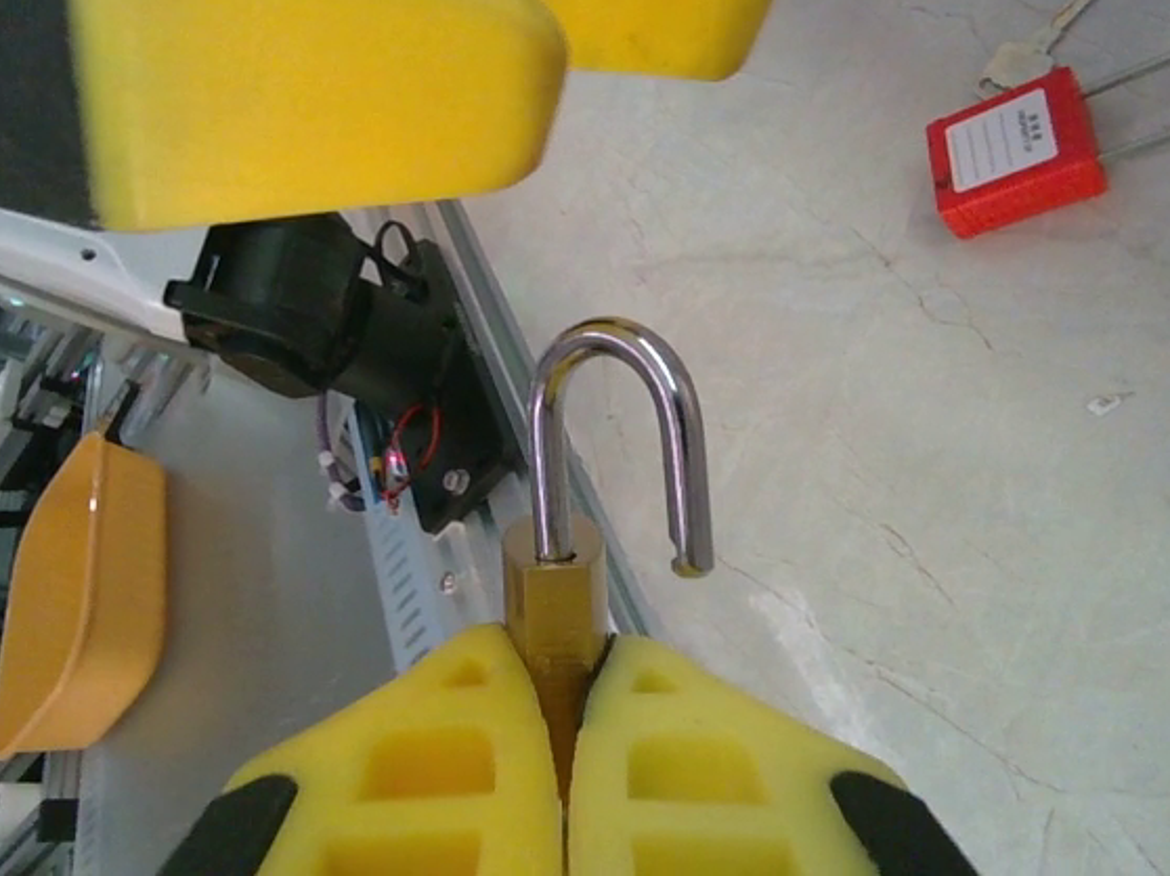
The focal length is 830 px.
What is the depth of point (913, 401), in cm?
27.3
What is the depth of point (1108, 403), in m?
0.232
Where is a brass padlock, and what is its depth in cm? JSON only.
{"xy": [554, 577], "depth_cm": 8.6}
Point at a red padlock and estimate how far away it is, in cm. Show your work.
Pixel: (1015, 154)
Edge pixels: (1064, 68), (1104, 191)
Apparent size = √((1104 - 1064)² + (191 - 68)²) = 129 px
Real size ≈ 4.1 cm
Distance = focal length · real size / apparent size = 830 · 4.1 / 129 = 26.4 cm
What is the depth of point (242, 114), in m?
0.064
